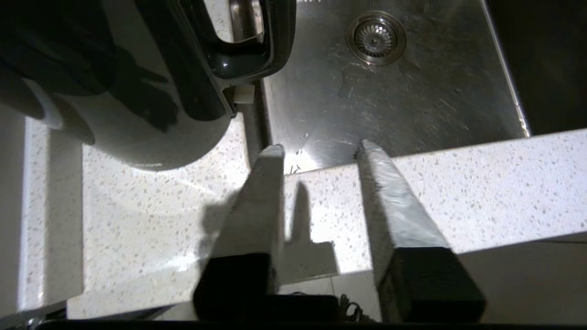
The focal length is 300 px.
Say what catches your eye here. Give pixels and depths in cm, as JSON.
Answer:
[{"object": "counter", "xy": [152, 206], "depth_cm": 27.2}]

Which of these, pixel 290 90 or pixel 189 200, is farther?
pixel 290 90

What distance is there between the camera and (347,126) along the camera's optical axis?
538 mm

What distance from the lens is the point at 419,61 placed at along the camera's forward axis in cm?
56.5

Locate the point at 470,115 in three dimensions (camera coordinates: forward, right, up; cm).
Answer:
(54.7, 32.2, 9.8)

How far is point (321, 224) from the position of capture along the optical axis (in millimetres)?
280

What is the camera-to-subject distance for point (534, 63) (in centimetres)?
50.5

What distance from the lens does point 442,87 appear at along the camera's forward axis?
0.556m

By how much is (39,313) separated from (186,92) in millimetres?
197

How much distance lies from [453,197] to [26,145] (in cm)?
37.0

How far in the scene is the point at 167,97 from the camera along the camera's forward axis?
0.187 m

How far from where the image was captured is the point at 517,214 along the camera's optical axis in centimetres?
29.0

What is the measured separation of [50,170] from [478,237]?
37.8 cm

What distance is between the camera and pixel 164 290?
0.842 ft

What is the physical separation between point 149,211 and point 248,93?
140mm

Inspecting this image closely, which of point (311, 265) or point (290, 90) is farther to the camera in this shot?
point (290, 90)

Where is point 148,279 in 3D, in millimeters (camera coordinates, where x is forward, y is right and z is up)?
(258, -127, -96)

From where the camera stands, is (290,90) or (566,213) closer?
(566,213)
